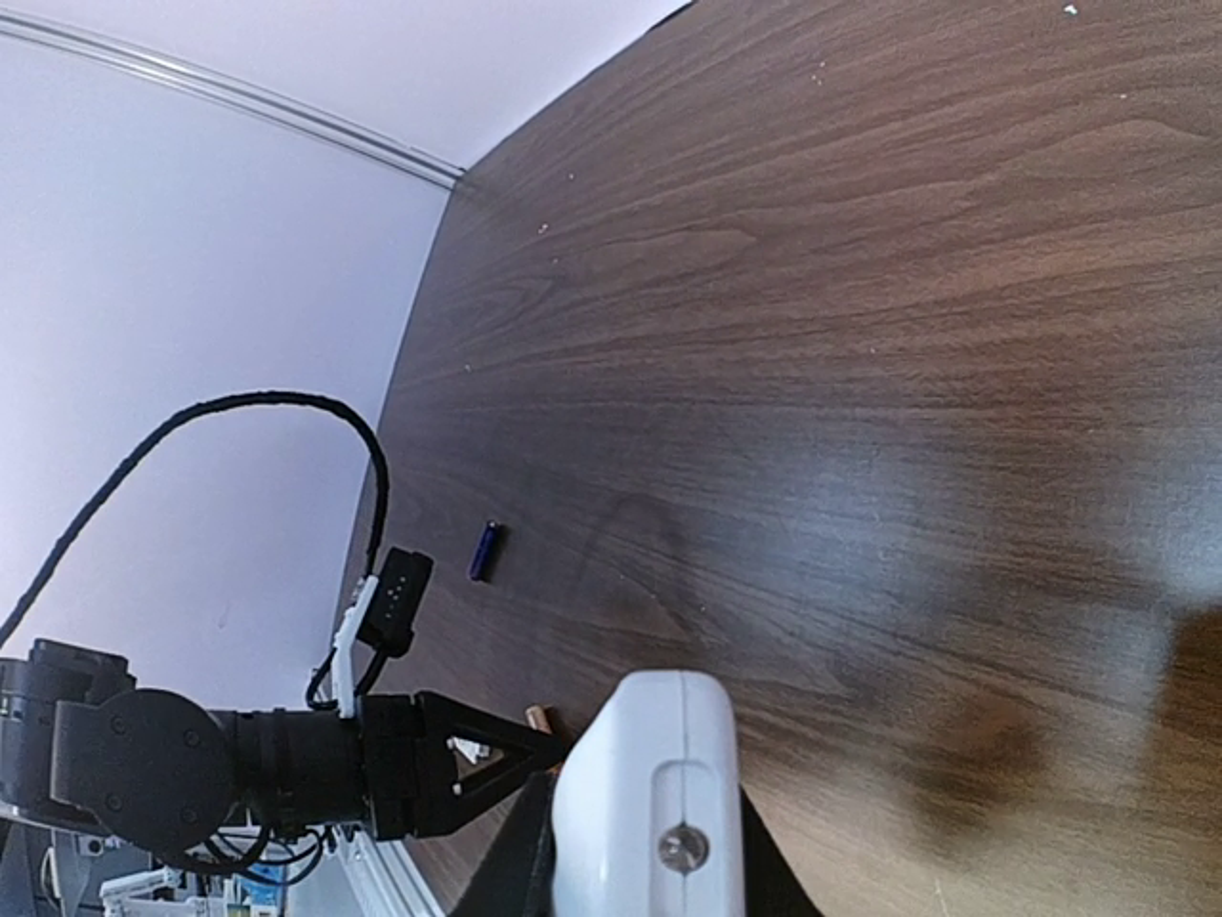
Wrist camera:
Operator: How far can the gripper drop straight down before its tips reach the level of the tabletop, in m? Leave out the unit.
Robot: 0.13
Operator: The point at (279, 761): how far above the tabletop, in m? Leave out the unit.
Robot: 0.14
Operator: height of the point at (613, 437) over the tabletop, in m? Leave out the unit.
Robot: 0.00
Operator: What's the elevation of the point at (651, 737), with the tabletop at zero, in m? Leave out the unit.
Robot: 0.15
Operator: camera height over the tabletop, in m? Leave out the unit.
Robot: 0.19
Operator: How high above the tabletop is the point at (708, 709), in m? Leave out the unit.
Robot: 0.14
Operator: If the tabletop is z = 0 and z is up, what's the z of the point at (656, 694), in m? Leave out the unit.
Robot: 0.14
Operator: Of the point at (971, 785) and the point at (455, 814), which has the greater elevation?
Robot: point at (455, 814)
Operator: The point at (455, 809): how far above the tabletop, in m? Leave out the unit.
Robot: 0.07
